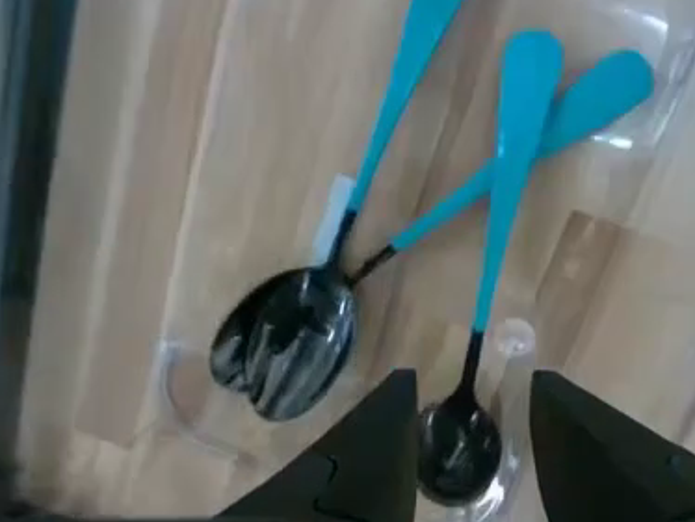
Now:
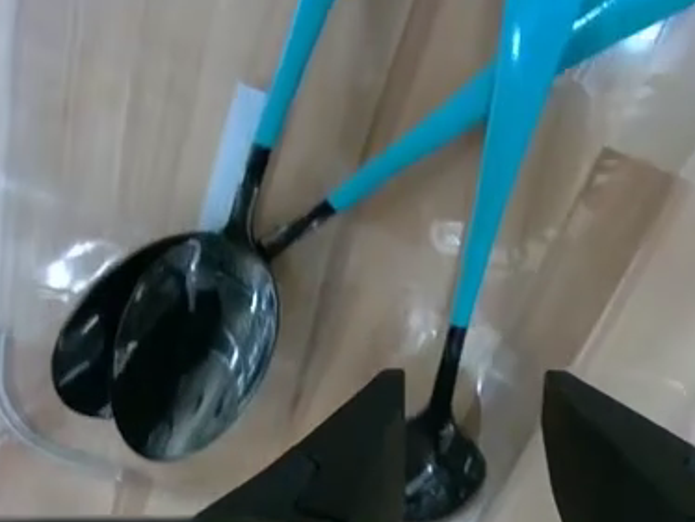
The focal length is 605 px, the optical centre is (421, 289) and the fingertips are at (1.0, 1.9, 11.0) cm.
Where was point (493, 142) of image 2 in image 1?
[495, 206]
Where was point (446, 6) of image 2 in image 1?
[466, 121]
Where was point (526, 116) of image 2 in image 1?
[515, 190]
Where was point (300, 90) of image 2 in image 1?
[376, 172]
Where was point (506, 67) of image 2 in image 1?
[498, 160]
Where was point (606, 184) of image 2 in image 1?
[578, 236]
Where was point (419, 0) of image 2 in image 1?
[449, 118]
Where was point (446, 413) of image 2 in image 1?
[471, 397]
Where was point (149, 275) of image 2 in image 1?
[274, 296]
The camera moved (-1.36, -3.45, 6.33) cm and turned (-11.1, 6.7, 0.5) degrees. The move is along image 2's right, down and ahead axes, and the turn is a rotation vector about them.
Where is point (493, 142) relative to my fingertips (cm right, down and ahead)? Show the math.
In image 1: (495, 206)
Lens distortion: small
With the camera's turn undone = (495, 206) rotated by (11.1, -6.7, -0.5) degrees = (424, 82)
Parallax in x = 424 - 493 = -69 px
Pixels from centre = 424 - 421 = 3 px
Depth = (focal length · move right - pixels from centre · move ahead) / parallax = (605 · (-1.36) - 3 · 6.33) / (-69) = (-822.8 - 18.99) / (-69) = -841.79 / (-69) = 12.2 cm
Right of the camera = (x - centre x) · depth / focal length = (493 - 421) · 12.2 / 605 = 1.5 cm
Down from the camera = (y - centre y) · depth / focal length = (142 - 289) · 12.2 / 605 = -3.0 cm
Offset = (right, down, depth) - fingertips = (1.5, -3.0, 12.2) - (1.0, 1.9, 11.0) = (0.5, -4.9, 1.2) cm
If I closed now, would that point be between the fingertips? no
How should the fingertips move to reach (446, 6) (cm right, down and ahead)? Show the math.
In image 1: (466, 121)
Lens distortion: small
With the camera's turn undone = (466, 121) rotated by (11.1, -6.7, -0.5) degrees = (394, -14)
Parallax in x = 394 - 446 = -52 px
Pixels from centre = 394 - 421 = -27 px
Depth = (focal length · move right - pixels from centre · move ahead) / parallax = (605 · (-1.36) - (-27) · 6.33) / (-52) = (-822.8 - (-170.91)) / (-52) = -651.89 / (-52) = 12.5 cm
Right of the camera = (x - centre x) · depth / focal length = (446 - 421) · 12.5 / 605 = 0.5 cm
Down from the camera = (y - centre y) · depth / focal length = (6 - 289) · 12.5 / 605 = -5.8 cm
Offset = (right, down, depth) - fingertips = (0.5, -5.8, 12.5) - (1.0, 1.9, 11.0) = (-0.5, -7.7, 1.5) cm
If I closed now, would that point be between the fingertips? no
